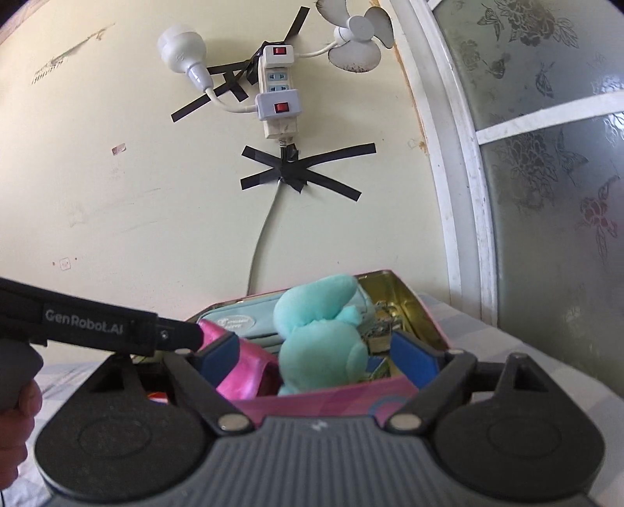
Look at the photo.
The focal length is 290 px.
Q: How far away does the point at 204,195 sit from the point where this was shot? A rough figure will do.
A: 44 cm
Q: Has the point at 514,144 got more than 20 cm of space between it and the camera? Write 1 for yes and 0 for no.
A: 1
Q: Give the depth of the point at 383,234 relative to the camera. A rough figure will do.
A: 49 cm
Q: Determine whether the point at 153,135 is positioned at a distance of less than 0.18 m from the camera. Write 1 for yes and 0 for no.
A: 0
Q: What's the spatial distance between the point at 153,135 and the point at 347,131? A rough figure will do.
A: 34 cm
